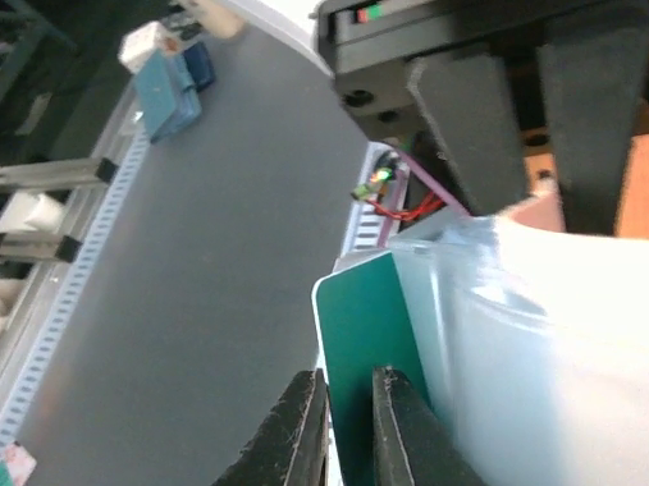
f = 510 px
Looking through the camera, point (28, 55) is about 311.7 cm away.
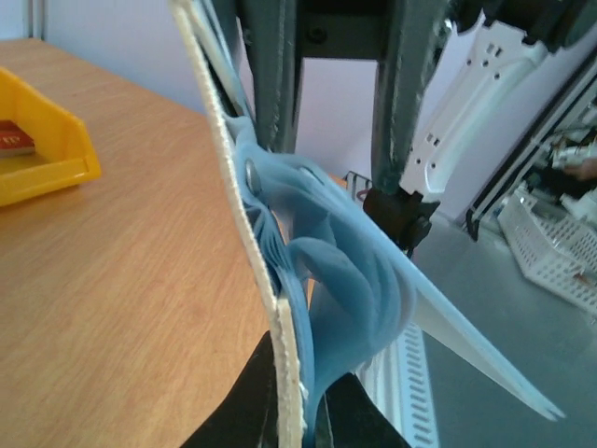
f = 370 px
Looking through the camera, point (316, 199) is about 8.2 cm away.
